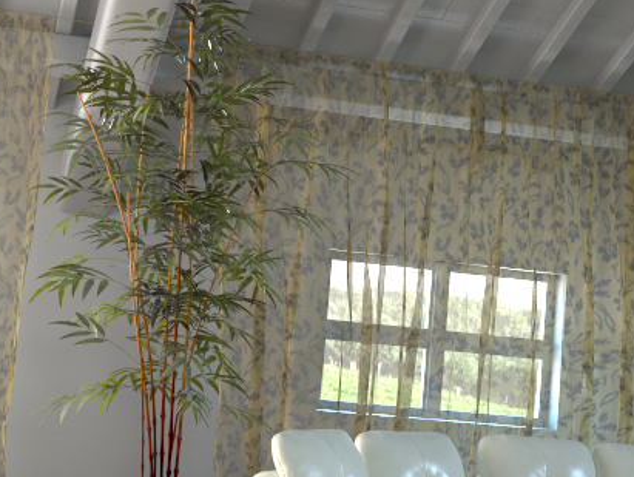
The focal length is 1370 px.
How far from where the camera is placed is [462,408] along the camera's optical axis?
12277mm

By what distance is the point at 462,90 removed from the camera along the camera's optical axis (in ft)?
41.8

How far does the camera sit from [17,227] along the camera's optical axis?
13.1m

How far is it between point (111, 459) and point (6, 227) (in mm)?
6120

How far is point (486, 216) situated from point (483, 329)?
330 inches

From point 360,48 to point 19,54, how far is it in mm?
6710

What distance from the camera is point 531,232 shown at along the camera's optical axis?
1279cm

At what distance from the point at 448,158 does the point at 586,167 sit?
1.29 metres

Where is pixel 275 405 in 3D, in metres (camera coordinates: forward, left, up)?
(12.57, 0.39, -1.51)

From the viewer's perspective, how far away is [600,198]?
12895 millimetres

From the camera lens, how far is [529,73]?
7.52m

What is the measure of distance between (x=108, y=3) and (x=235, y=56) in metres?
0.67

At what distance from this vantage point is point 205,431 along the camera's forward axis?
777cm

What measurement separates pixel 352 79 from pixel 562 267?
2567 millimetres

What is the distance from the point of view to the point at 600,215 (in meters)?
12.8

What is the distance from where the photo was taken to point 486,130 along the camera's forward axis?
12686 millimetres

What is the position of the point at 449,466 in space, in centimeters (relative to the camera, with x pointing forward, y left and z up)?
(521, -49, -84)

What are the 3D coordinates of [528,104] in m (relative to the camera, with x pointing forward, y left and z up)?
(12.65, -1.93, 1.24)
